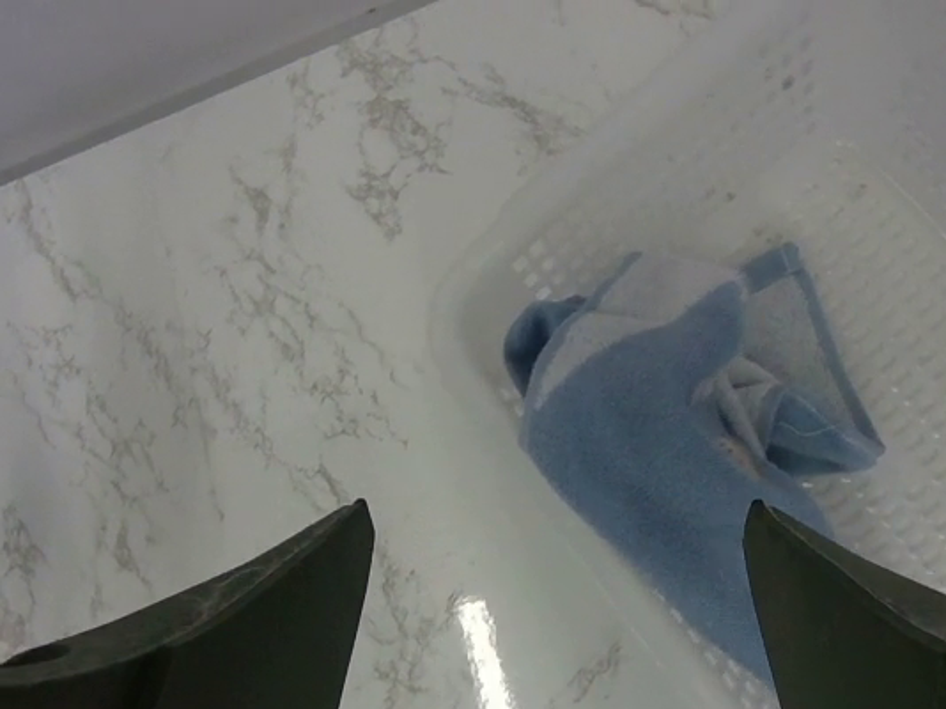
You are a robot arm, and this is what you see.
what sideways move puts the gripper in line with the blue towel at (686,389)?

5 cm to the right

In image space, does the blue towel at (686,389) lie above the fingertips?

yes

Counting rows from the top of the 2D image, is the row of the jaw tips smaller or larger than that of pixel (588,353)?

larger

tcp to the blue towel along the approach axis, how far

10 cm

